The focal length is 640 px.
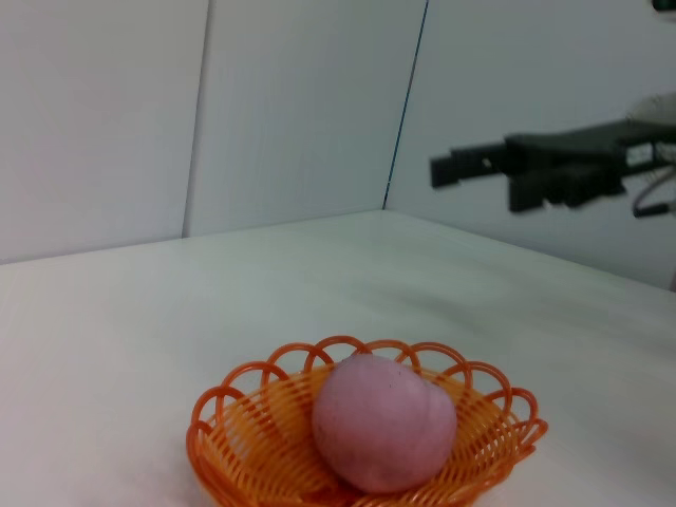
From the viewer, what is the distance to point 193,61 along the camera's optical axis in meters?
0.557

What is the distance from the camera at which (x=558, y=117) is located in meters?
0.830

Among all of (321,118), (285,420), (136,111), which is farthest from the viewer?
(321,118)

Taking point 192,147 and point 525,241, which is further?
point 525,241

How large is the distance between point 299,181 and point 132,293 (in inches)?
12.33

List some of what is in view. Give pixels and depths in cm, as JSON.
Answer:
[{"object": "peach", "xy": [381, 421], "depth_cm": 28.3}, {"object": "basket", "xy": [227, 439], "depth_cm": 29.3}]

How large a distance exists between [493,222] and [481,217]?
1.9cm

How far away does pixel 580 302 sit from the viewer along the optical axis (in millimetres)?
670

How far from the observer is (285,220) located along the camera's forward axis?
0.752 meters

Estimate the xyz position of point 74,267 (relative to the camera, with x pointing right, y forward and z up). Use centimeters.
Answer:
(-20.0, 50.5, -0.9)

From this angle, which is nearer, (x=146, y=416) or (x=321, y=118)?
(x=146, y=416)

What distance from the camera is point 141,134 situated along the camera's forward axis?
1.755ft

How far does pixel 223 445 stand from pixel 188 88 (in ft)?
1.199

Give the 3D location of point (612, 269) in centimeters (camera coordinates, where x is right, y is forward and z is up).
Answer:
(35.9, 83.0, -1.7)

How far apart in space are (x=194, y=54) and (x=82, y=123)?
0.122 metres

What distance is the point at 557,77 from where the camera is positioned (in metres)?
0.823

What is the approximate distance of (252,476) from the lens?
0.286 meters

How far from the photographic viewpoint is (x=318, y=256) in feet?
2.175
